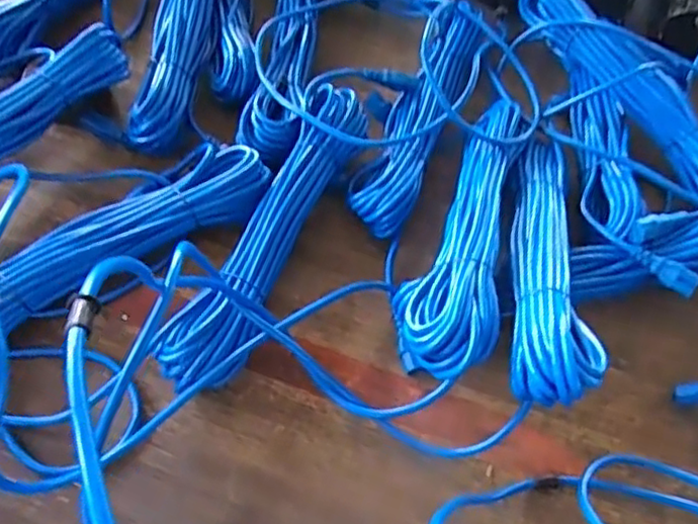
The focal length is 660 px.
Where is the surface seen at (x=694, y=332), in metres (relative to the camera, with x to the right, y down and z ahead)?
(0.345, 0.070, 0.654)

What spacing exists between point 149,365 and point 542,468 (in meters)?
0.362

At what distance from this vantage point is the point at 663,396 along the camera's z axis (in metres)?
0.620

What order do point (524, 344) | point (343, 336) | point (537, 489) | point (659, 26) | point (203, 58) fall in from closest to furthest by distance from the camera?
point (524, 344)
point (537, 489)
point (343, 336)
point (203, 58)
point (659, 26)

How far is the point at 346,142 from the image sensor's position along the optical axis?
27.20 inches

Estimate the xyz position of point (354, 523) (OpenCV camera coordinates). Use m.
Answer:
(0.005, 0.217, 0.545)

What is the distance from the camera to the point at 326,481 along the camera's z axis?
0.561 metres

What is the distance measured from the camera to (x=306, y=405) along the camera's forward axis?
1.938 ft

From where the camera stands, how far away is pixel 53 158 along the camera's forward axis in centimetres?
70.3

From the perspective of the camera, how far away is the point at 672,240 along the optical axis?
25.84 inches

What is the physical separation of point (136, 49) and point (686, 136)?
2.162ft

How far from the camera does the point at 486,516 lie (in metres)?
0.559

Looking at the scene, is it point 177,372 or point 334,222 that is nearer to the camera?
point 177,372

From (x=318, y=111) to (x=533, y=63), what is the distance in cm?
34.1

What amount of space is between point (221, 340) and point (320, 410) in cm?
11.0

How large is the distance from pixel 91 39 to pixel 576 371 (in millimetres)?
590

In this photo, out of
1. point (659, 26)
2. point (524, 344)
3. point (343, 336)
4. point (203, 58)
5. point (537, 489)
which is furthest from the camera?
point (659, 26)

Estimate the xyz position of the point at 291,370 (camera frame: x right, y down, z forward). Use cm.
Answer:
(-5.3, 10.0, 60.3)

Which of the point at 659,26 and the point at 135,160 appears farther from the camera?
the point at 659,26

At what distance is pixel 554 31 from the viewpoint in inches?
31.31

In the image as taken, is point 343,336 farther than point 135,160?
No

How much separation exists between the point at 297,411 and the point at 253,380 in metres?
0.049

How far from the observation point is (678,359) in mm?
637
